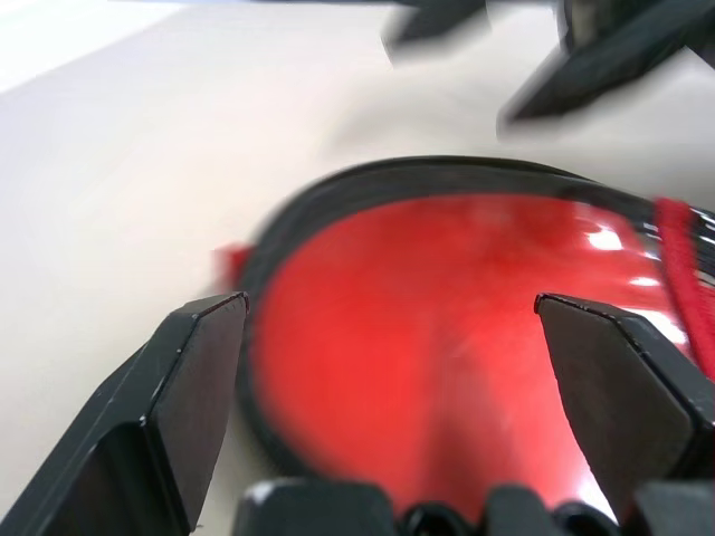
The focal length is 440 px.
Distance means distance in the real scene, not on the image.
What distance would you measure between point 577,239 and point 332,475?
0.479 ft

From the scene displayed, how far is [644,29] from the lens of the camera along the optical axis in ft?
0.406

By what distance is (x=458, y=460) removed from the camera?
124 millimetres

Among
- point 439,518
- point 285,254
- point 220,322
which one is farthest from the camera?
point 285,254

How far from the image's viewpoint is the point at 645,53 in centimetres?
12.4

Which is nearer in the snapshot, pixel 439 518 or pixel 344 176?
pixel 439 518

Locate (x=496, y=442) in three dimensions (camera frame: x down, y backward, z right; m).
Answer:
(0.049, -0.126, 0.040)

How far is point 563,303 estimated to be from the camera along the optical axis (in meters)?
0.094

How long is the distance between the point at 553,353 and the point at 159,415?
0.080 meters

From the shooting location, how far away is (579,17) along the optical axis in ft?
0.513

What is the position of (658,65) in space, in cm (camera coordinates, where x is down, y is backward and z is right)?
(-6.1, -12.9, 8.9)

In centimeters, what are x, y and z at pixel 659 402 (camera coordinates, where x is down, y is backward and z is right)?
(1.9, -6.3, 4.4)

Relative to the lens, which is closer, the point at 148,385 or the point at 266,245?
the point at 148,385

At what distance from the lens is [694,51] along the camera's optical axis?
131 mm

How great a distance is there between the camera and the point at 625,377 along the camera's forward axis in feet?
0.233

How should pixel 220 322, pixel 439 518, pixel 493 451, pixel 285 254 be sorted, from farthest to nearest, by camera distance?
pixel 285 254
pixel 493 451
pixel 220 322
pixel 439 518

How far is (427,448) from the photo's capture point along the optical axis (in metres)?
0.127

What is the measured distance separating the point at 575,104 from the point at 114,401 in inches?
5.58

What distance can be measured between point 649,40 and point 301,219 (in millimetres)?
141

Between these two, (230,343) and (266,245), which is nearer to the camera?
(230,343)

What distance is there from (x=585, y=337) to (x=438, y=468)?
62 mm

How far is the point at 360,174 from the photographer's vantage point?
0.737 ft
